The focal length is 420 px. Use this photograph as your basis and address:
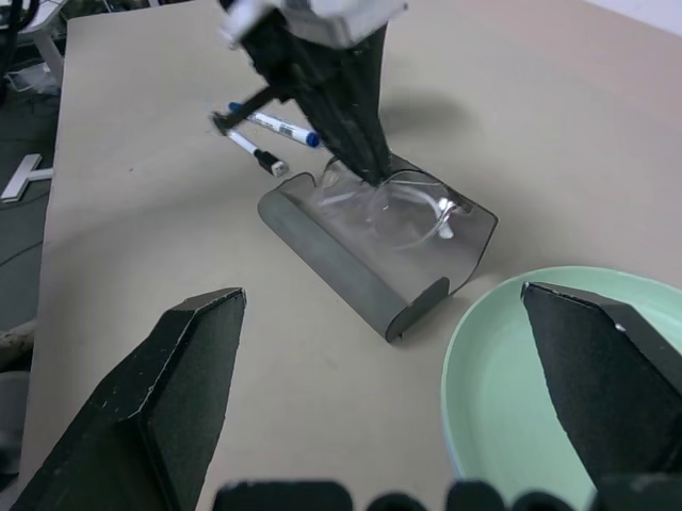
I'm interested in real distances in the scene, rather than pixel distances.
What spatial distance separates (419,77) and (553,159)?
194mm

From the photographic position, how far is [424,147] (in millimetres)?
399

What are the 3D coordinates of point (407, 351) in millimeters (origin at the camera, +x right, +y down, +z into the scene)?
(45, 60, 262)

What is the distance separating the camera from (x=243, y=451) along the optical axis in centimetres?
23.0

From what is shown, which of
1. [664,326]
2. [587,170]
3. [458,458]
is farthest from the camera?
[587,170]

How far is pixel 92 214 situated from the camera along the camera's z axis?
37.2 centimetres

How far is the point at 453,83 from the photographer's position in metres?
0.476

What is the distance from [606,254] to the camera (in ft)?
0.990

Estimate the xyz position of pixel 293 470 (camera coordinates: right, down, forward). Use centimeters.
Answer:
(-2.2, 11.4, 22.2)

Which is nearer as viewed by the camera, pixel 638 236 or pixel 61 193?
pixel 638 236

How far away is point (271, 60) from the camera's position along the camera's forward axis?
0.212 m

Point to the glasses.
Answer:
[396, 204]

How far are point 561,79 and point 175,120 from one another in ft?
1.428

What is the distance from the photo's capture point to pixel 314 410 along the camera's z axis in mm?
241

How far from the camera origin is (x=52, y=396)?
26.0 cm

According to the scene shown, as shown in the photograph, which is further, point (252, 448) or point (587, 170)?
point (587, 170)

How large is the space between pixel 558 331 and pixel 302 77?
0.572 ft

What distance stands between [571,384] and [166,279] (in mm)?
290
